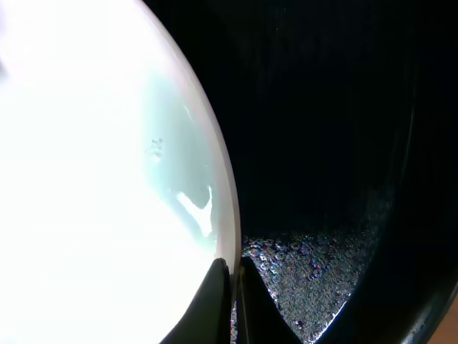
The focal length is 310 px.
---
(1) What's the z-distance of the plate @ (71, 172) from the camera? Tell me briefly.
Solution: Depth: 0.12 m.
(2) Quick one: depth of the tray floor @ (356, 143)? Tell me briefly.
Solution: It's 0.10 m away.
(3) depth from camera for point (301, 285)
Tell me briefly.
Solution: Maybe 0.11 m.
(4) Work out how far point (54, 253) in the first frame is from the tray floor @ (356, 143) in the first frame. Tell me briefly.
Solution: About 0.12 m.
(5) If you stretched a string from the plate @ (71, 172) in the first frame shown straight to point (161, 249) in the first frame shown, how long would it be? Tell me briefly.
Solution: Looks like 0.04 m.
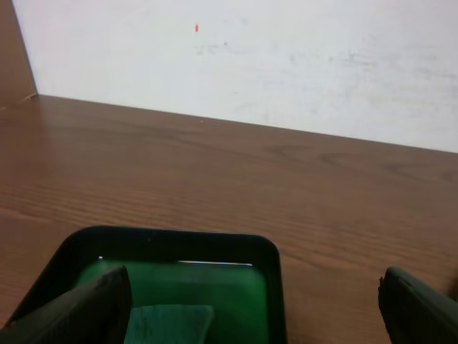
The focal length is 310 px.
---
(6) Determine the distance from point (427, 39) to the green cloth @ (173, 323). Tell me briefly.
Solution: Close to 0.53 m.
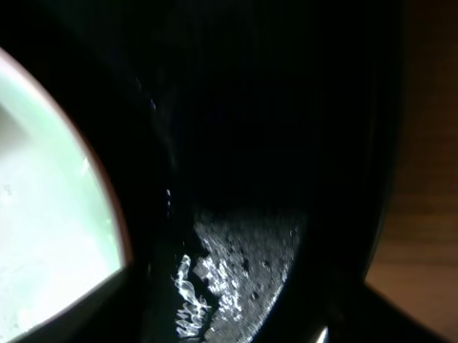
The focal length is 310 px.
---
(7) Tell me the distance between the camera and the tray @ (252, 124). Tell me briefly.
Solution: Maybe 0.11 m.
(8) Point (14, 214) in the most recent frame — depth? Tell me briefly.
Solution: 0.12 m or so.
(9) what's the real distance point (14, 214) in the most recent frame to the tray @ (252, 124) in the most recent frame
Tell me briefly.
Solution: Best guess: 0.09 m.
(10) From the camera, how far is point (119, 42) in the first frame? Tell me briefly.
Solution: About 0.10 m from the camera.
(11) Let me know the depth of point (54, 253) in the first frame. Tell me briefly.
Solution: Roughly 0.13 m.
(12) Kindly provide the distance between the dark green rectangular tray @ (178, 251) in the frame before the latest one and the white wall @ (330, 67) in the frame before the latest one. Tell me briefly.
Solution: My estimate is 0.40 m.
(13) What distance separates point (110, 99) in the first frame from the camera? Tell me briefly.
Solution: Around 0.11 m.
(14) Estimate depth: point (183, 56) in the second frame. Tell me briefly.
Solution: The depth is 0.56 m.
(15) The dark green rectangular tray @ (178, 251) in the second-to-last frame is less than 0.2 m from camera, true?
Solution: No.
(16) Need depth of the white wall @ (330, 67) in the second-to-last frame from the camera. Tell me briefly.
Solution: Estimated at 0.52 m.
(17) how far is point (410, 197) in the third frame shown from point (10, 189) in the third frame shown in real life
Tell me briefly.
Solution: Around 0.15 m.
